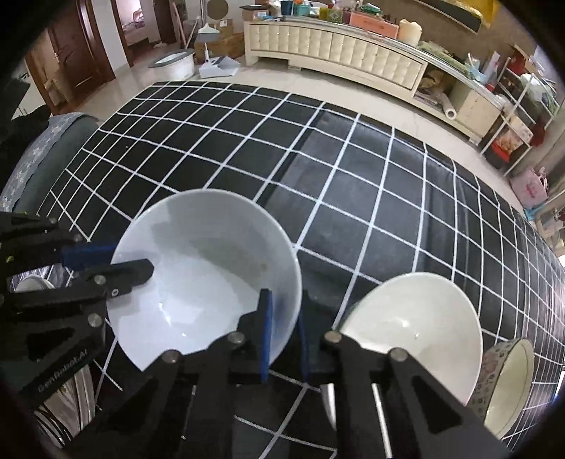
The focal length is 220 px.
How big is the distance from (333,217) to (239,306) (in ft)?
0.34

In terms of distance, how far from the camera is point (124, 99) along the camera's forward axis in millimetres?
1071

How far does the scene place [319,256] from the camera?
0.17 m

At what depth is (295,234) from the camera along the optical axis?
0.17 meters

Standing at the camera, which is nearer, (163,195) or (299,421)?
(299,421)

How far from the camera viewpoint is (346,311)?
0.490 feet

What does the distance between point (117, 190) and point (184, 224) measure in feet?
0.47

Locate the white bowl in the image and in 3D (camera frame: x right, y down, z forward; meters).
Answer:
[208, 268], at (-0.053, 0.021, 0.145)

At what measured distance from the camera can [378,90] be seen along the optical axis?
41.90 inches

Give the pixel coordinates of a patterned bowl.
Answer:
(509, 381)

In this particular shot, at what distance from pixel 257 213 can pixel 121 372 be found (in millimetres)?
178

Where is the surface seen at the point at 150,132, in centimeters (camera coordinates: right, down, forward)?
(-18.0, -14.5, 22.6)

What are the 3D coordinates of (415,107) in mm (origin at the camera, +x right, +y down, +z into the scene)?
(882, -884, 1032)

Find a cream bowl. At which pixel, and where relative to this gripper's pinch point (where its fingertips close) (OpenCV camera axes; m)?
(417, 328), offset (0.095, 0.028, -0.006)

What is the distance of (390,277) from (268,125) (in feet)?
0.68

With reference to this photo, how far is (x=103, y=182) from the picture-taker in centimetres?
19.3

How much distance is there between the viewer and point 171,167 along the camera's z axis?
0.20 metres

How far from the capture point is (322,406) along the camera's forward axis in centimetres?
12.0

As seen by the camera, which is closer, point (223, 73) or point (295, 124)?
point (295, 124)
